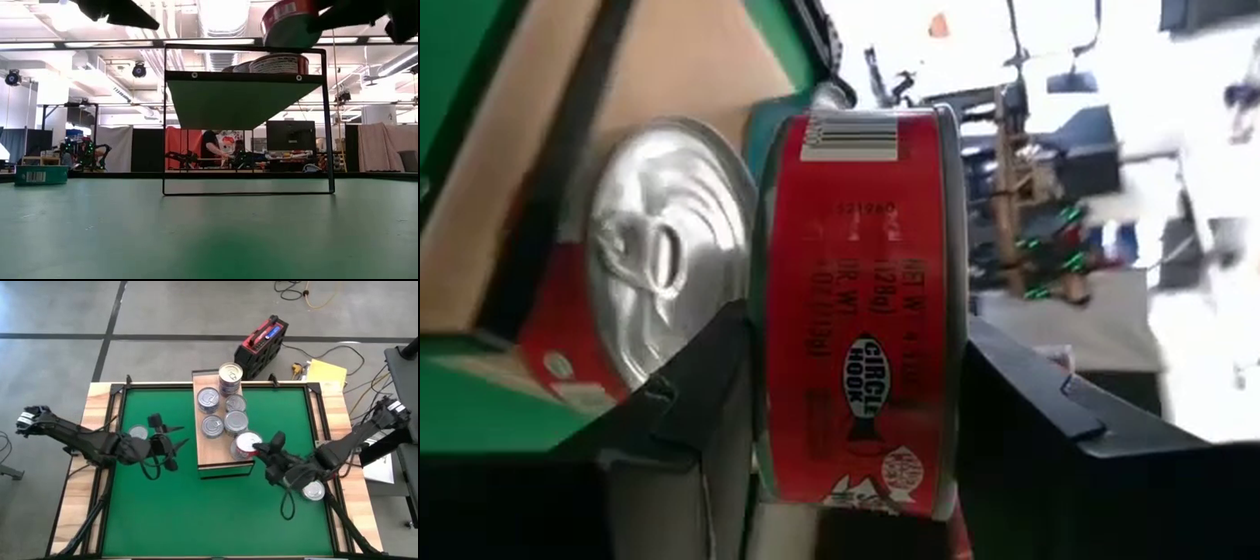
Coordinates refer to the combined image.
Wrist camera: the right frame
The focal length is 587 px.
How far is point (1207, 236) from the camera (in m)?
4.430
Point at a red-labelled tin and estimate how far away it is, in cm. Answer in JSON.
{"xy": [855, 313], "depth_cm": 8.8}
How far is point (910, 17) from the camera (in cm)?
466.9
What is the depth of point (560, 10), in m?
0.177
